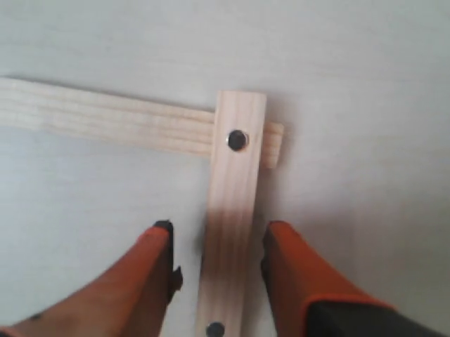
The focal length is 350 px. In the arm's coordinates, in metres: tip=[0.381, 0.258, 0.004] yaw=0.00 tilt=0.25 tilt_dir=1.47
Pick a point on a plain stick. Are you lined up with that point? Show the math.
Plain stick: pixel (106, 120)
Where the gripper would land: (222, 243)
Error right in the image: about -0.041 m
Error up in the image: about 0.042 m
Image right, in the arm's axes = (cos(yaw), sin(yaw)) = (cos(0.00), sin(0.00)) = (1.000, 0.000)
Image up, in the arm's axes = (-sin(yaw), cos(yaw)) = (0.000, 1.000)
Move = error right * image right + error up * image up = -0.041 * (1.000, 0.000) + 0.042 * (0.000, 1.000) = (-0.041, 0.042) m
Target = tip + move = (0.381, 0.258) + (-0.041, 0.042) = (0.340, 0.300) m
Distance to move = sqrt((-0.041)^2 + 0.042^2) = 0.059 m
Lined up (within 0.02 m)? 0.059 >= 0.02, so no
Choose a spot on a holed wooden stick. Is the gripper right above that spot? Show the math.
Holed wooden stick: pixel (235, 204)
Where the gripper would land: (222, 243)
Error right in the image: about 0.004 m
Error up in the image: about 0.013 m
Image right, in the arm's axes = (cos(yaw), sin(yaw)) = (cos(0.00), sin(0.00)) = (1.000, 0.000)
Image up, in the arm's axes = (-sin(yaw), cos(yaw)) = (0.000, 1.000)
Move = error right * image right + error up * image up = 0.004 * (1.000, 0.000) + 0.013 * (0.000, 1.000) = (0.004, 0.013) m
Target = tip + move = (0.381, 0.258) + (0.004, 0.013) = (0.385, 0.271) m
Distance to move = sqrt(0.004^2 + 0.013^2) = 0.014 m
Lined up (within 0.02 m)? 0.014 < 0.02, so yes
